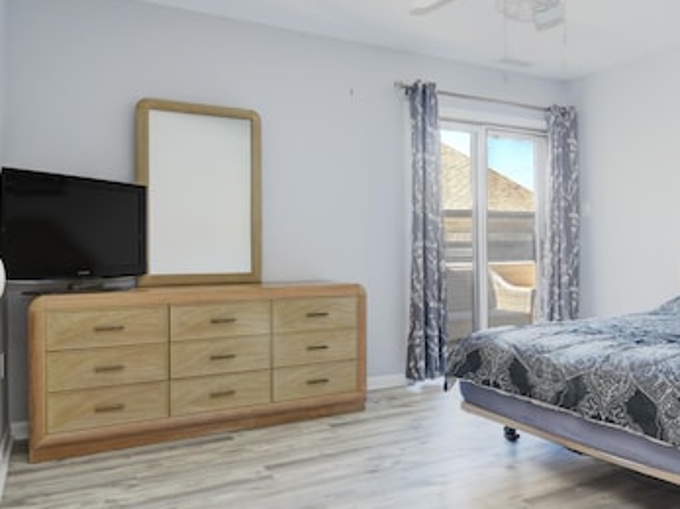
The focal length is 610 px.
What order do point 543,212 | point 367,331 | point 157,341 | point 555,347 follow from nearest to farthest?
point 555,347 → point 157,341 → point 367,331 → point 543,212

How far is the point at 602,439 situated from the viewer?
2437mm

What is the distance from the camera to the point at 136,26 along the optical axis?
12.4 feet

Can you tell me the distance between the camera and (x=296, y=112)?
4.23 m

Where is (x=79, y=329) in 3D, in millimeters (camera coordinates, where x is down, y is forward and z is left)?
(370, 3099, 1266)

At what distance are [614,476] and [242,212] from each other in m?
2.60

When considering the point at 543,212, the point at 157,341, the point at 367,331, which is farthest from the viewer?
the point at 543,212

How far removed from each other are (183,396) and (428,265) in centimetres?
204

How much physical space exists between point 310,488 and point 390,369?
1.96m

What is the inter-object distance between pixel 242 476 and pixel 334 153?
235cm

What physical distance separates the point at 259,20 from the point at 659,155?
3.14 m

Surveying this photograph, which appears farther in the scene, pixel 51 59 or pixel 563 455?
pixel 51 59

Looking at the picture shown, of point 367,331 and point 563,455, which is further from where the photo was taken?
point 367,331

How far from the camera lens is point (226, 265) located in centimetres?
394

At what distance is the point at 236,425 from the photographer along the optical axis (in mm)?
3521

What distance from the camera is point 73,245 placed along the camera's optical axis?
128 inches

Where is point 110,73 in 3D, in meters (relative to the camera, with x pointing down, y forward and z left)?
(-1.06, 3.70, 1.33)

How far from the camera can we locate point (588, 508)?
7.79 ft

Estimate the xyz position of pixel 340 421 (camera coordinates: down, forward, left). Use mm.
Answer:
(998, 3666, -9)

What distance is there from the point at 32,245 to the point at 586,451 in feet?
8.98

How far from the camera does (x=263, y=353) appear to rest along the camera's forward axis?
356 cm

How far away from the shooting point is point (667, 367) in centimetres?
225
